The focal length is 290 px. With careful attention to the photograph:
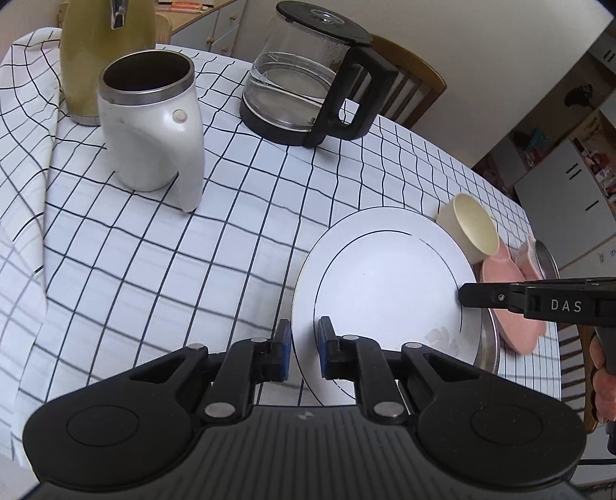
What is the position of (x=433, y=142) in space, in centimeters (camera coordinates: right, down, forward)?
(61.3, -54.2, 121.0)

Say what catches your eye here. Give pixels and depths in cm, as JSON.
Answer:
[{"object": "white mug", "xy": [154, 127], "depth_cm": 18.7}]

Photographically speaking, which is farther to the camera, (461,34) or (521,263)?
(461,34)

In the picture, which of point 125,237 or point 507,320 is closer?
point 125,237

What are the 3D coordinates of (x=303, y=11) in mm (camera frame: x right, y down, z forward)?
(-3, -286, 247)

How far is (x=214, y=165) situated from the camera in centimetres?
32.2

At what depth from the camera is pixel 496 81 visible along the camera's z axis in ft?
2.781

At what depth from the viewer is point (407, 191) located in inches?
17.22

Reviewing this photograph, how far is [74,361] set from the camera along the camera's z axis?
179 mm

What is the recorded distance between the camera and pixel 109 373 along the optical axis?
0.190 meters

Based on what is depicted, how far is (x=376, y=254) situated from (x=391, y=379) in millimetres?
126

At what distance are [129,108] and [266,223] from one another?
188mm

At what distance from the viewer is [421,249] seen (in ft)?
0.668

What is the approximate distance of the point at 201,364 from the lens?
3.40 inches

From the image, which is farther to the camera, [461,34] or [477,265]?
[461,34]

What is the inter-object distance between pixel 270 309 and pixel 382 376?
20.6 cm

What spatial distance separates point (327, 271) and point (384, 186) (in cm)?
29.1

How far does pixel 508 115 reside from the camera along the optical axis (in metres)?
0.966
